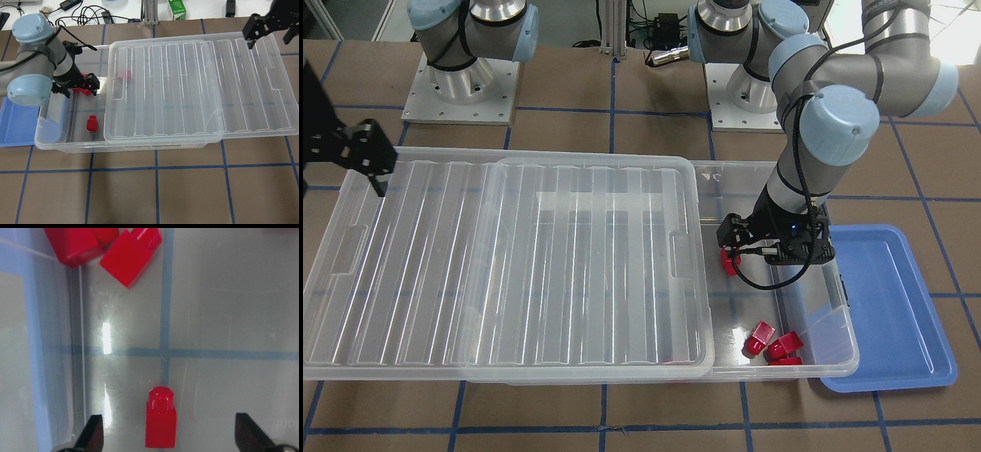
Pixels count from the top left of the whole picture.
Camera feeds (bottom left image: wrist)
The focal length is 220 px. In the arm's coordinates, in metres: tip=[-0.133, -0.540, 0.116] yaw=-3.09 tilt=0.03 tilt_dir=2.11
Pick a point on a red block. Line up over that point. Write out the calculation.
Red block: at (160, 425)
Spot straight below the gripper: (159, 375)
Offset right in the picture ~ -0.001 m
Offset up in the picture ~ -0.051 m
Picture right, in the arm's axes = (cos(yaw), sin(yaw)) = (cos(-3.09), sin(-3.09)) = (-0.999, -0.052)
Picture up, in the arm's axes = (-sin(yaw), cos(yaw)) = (0.052, -0.999)
Move = offset right * picture right + offset up * picture up = -0.001 * (-0.999, -0.052) + (-0.051) * (0.052, -0.999) = (-0.002, 0.051) m
New position = tip + move = (-0.133, -0.540) + (-0.002, 0.051) = (-0.135, -0.489) m
Distance to move = sqrt((-0.002)**2 + 0.051**2) = 0.051 m
Lined up already (within 0.02 m)? 0.051 >= 0.02, so no
